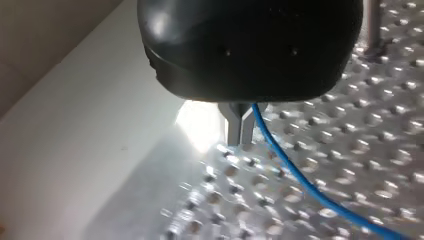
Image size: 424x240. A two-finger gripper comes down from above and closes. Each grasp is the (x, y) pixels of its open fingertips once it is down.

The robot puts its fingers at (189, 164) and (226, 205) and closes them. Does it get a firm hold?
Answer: No

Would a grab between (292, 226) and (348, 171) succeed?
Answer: Yes

